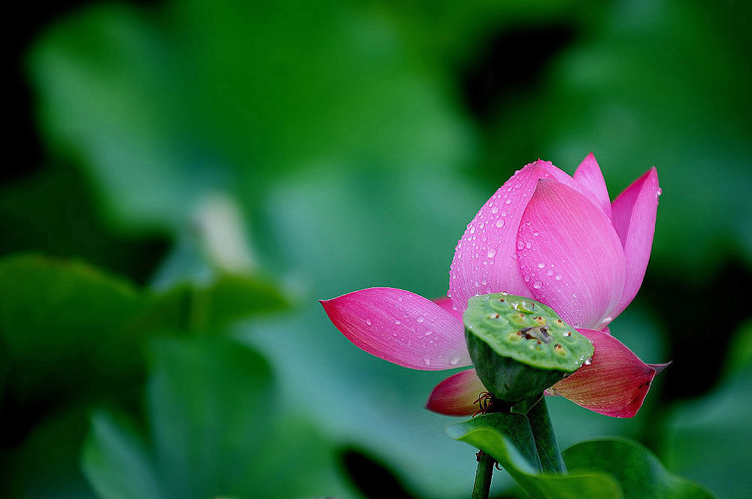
<question>Tell me the distance between the camera and the pink petal at (494,241). Report lengths in millimetres. Roughly is fine.</question>
<answer>Roughly 656 millimeters.</answer>
<question>what's the real distance the lotus flower at (535,264) to the pink petal at (494,241)
Report lengths in millimetres. Roughly is fine.</question>
<answer>27 millimeters</answer>
<question>What's the distance from my viewpoint to the lotus flower at (535,264)? Report lengths in millimetres. Roughly is fine.</question>
<answer>Looks like 655 millimeters.</answer>
<question>How far apart are the green stem at (545,438) and the green seed pod at (521,346) in real space, point to point? Report lengths in millimetres. Roughly is fine.</question>
<answer>About 83 millimeters apart.</answer>
